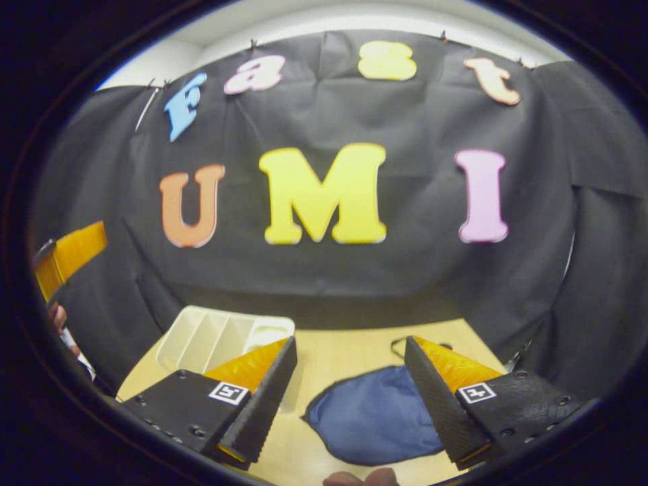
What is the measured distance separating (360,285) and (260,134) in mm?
591

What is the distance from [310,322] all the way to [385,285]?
0.29 m

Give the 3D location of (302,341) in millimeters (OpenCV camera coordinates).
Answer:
(-79, 366, 671)

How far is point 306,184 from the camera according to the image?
0.59 m

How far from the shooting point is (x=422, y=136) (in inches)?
19.99

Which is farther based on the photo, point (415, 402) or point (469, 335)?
point (469, 335)

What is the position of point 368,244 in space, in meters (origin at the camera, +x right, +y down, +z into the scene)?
(0.120, 0.003, 0.593)

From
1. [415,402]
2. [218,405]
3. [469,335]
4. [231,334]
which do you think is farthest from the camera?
[469,335]

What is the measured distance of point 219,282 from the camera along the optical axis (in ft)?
2.27

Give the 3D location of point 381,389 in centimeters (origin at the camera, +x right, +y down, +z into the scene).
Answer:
(12.2, 37.1, 38.2)

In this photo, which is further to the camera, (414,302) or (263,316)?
(263,316)

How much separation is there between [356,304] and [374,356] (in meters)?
0.19

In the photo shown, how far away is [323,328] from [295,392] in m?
0.29

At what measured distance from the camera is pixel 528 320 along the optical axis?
19.96 inches

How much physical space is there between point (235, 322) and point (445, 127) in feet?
2.71

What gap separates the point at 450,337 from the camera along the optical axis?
0.59 metres

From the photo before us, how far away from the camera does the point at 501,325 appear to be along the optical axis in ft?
1.85

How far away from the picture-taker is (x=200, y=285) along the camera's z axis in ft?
2.31

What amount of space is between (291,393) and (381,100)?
3.016 feet

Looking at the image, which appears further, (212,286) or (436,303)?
(212,286)

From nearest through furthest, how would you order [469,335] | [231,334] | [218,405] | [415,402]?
[218,405] → [415,402] → [231,334] → [469,335]

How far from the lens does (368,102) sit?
50.9 centimetres

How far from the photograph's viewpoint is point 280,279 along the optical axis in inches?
25.89
